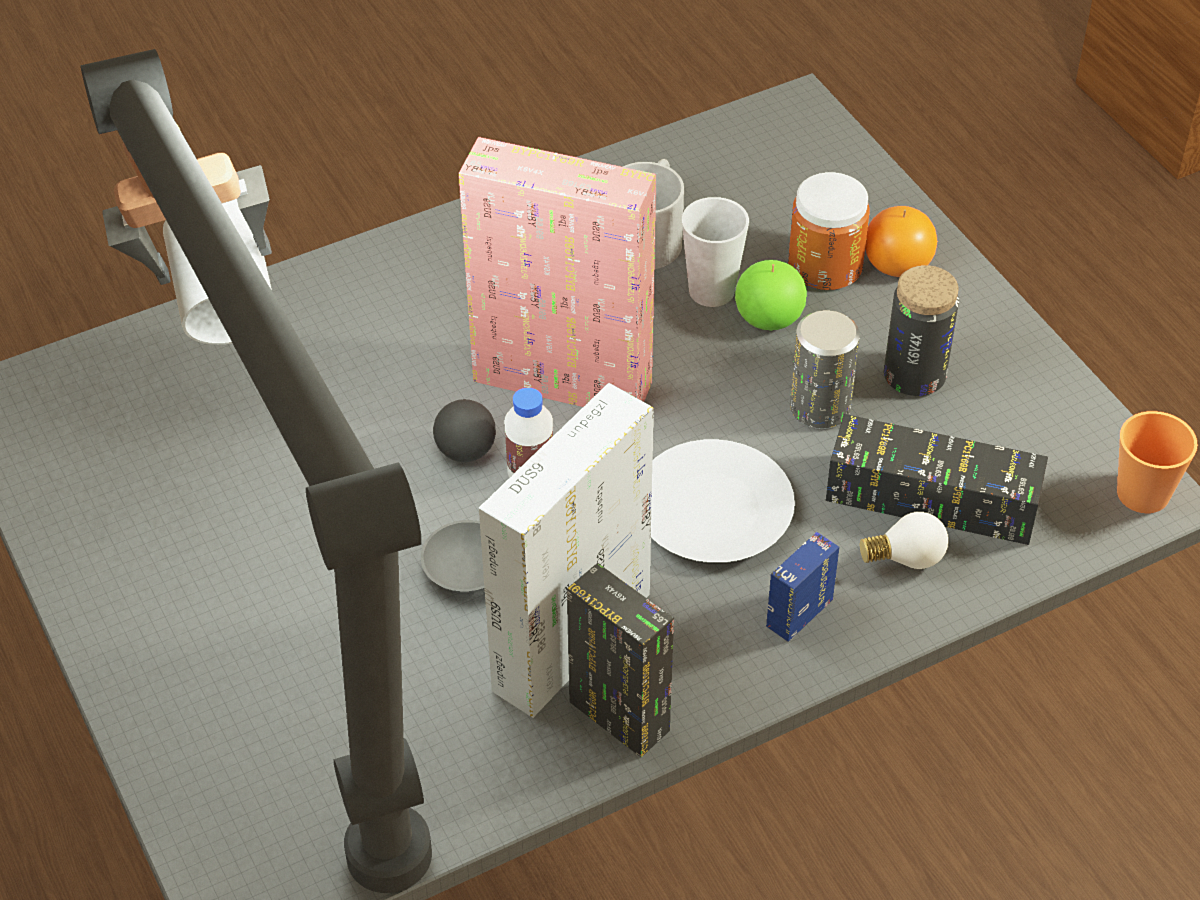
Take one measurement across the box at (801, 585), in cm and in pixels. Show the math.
Physical size ≈ 9.9 cm
Endpoints: (767, 619), (838, 551)
Size in the image = sqrt((838 - 767)^2 + (619 - 551)^2) = 98 px
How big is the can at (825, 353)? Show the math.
Physical size ≈ 13.2 cm
Endpoints: (819, 428), (830, 311)
Size in the image = sqrt((830 - 819)^2 + (428 - 311)^2) = 118 px
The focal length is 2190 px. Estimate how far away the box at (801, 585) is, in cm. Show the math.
Distance = focal length * physical size / size in the image = 2190 * 9.9 / 98 = 221.2 cm
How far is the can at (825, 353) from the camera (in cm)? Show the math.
Distance = focal length * physical size / size in the image = 2190 * 13.2 / 118 = 245.0 cm
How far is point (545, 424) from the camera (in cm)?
225.2
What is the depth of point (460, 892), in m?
2.983
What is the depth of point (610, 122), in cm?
404.3
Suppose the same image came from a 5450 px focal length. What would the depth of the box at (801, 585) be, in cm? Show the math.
Distance = focal length * physical size / size in the image = 5450 * 9.9 / 98 = 550.6 cm
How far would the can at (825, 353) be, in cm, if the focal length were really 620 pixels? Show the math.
Distance = focal length * physical size / size in the image = 620 * 13.2 / 118 = 69.4 cm
